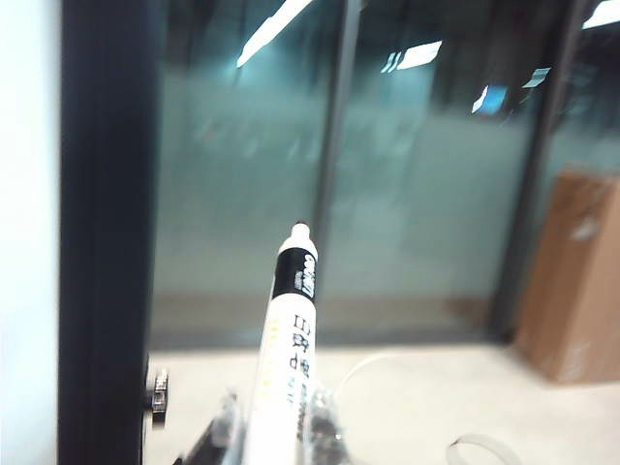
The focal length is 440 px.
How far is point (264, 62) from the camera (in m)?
1.471
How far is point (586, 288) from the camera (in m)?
1.476
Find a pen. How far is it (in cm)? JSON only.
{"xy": [292, 321], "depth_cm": 11.3}
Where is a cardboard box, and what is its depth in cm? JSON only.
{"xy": [572, 281], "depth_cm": 152.3}
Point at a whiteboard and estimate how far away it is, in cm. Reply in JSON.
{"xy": [24, 243], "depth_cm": 17.0}
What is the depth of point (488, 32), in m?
1.577
